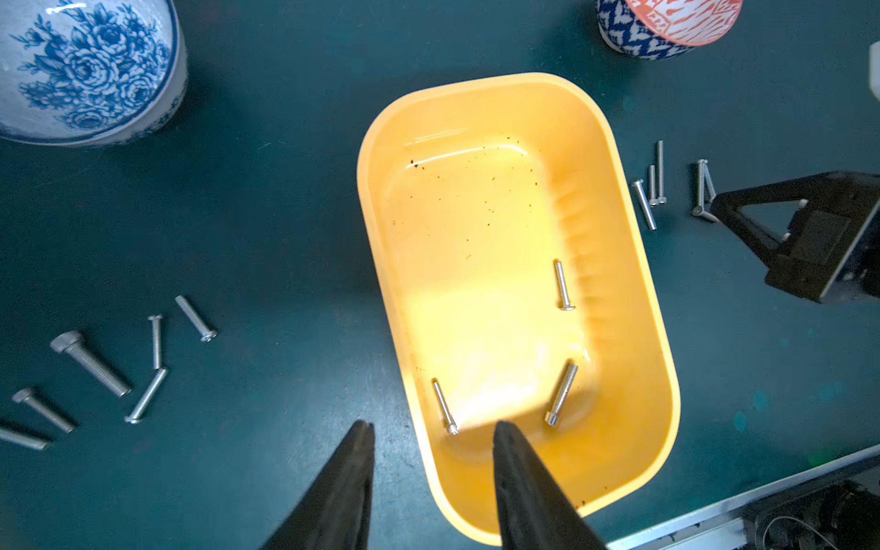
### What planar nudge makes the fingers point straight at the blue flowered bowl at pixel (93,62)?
0.215 m to the left; 0.108 m up.

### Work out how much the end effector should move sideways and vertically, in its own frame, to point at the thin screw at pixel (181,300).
0.167 m to the left; 0.022 m down.

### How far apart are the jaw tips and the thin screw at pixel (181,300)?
About 0.201 m.

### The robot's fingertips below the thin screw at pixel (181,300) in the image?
Yes.

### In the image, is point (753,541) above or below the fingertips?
Below.

